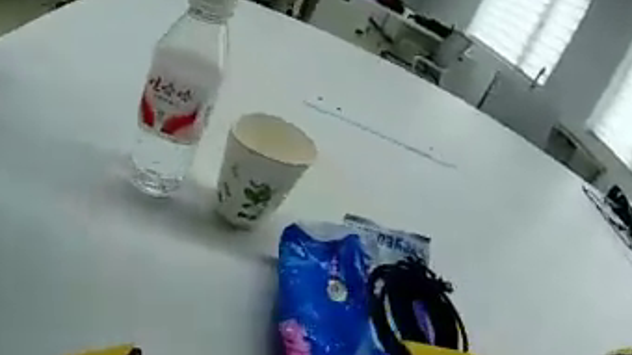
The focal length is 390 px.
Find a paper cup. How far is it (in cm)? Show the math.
Location: (242, 190)
Opposite edges: (219, 215), (288, 123)
Size in the image = sqrt((288 - 219)**2 + (215 - 123)**2) = 115 px
True size ~ 9.8 cm
Distance = focal length * true size / size in the image = 390 * 9.8 / 115 = 33.2 cm
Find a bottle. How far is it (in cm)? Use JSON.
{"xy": [184, 78], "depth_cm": 25.8}
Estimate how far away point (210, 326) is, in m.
0.25
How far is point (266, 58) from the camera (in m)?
0.70
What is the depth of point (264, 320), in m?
0.27
